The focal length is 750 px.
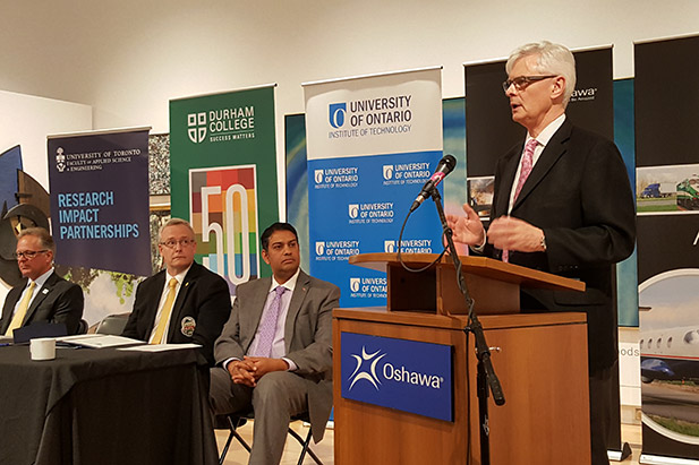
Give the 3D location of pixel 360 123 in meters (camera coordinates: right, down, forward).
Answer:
(0.08, -0.73, 5.04)

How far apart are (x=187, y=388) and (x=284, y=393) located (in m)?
0.59

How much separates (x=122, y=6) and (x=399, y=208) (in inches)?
175

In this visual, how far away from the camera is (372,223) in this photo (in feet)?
16.5

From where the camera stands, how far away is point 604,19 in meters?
5.50

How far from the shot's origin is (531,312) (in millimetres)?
2186

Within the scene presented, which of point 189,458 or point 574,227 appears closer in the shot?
point 574,227

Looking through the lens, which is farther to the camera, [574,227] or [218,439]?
[218,439]

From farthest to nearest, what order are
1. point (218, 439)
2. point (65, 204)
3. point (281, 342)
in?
1. point (65, 204)
2. point (218, 439)
3. point (281, 342)

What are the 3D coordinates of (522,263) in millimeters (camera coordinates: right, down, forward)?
(555, 98, 2410)

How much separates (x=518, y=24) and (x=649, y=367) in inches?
111

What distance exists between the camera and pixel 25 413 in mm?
2969

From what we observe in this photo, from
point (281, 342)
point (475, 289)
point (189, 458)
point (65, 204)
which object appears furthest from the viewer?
point (65, 204)

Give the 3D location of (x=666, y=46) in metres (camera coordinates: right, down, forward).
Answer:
(1.82, -1.07, 4.32)

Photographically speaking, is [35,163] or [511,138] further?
[35,163]

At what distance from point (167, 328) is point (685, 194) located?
3.11 metres

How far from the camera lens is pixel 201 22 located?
7328mm

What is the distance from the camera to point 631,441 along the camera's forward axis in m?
5.06

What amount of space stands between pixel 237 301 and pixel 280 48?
3230mm

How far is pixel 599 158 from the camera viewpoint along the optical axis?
2.32 metres

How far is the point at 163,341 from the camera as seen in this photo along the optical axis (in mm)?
4434

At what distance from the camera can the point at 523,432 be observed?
1986 mm

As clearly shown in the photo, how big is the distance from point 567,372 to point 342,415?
662 mm
